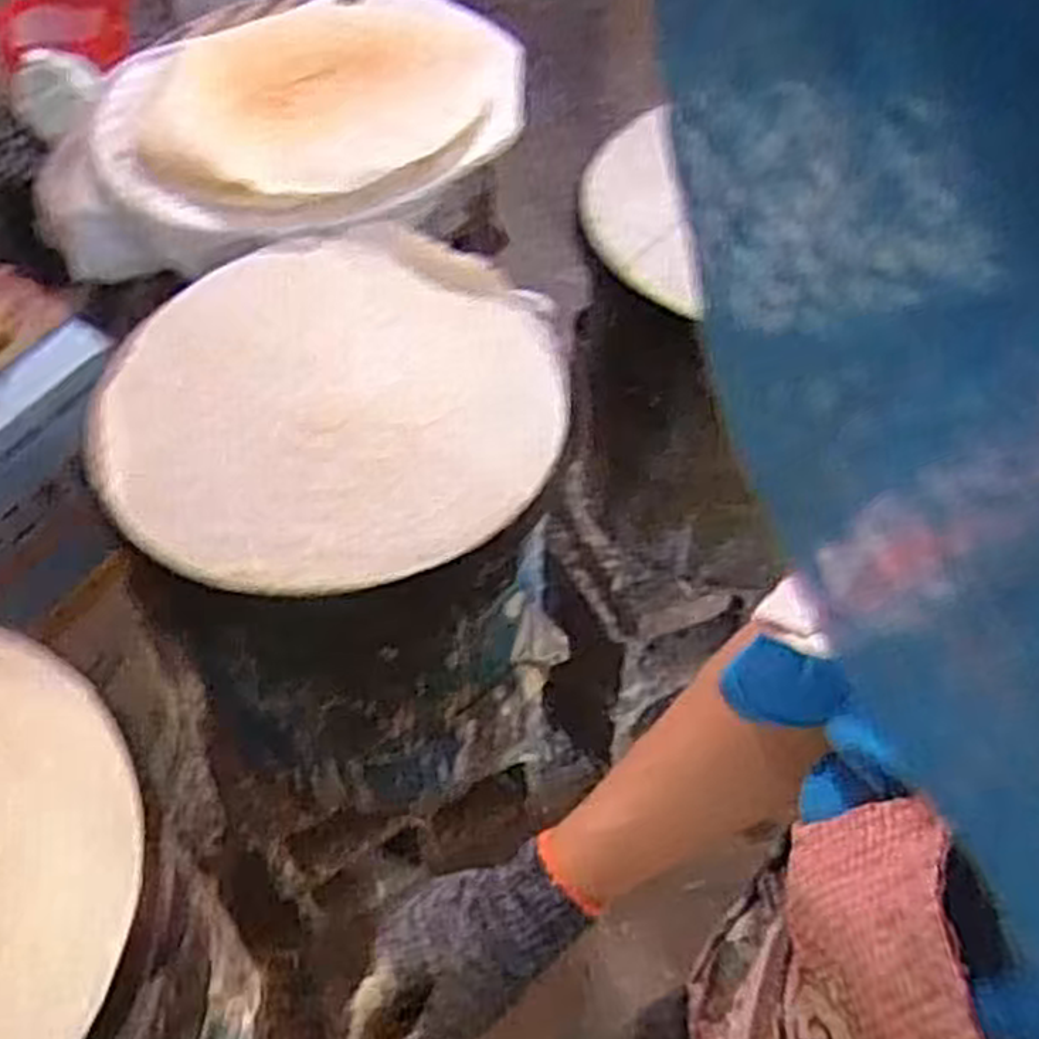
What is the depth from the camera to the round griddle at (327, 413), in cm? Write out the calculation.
Edges: (88, 413), (568, 410)
True span parallel to the image plane ≈ 38.9 cm
Span in the image = √((568 - 88)² + (413 - 410)²) = 480 px
Focal length ≈ 1080 px
Distance = focal length × true span / span in the image = 1080 × 38.9 / 480 = 87.5 cm
